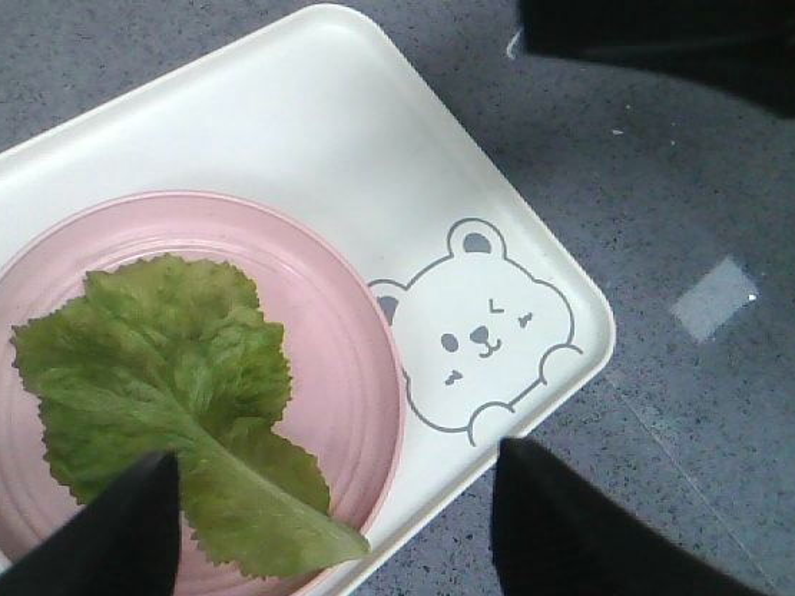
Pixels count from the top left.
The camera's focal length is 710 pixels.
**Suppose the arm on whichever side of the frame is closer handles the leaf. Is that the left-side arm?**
Yes

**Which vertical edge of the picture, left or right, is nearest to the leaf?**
Left

